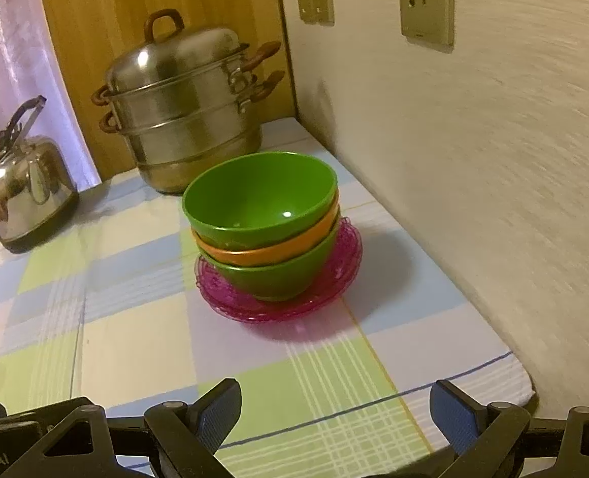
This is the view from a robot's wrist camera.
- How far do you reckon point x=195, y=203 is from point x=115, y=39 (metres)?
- 0.599 metres.
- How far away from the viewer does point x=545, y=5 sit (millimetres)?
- 176 millimetres.
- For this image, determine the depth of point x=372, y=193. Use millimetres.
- 596 millimetres.
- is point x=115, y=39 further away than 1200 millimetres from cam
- No.
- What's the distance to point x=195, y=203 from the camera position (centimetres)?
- 37.4 centimetres.
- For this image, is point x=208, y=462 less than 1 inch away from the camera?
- No.
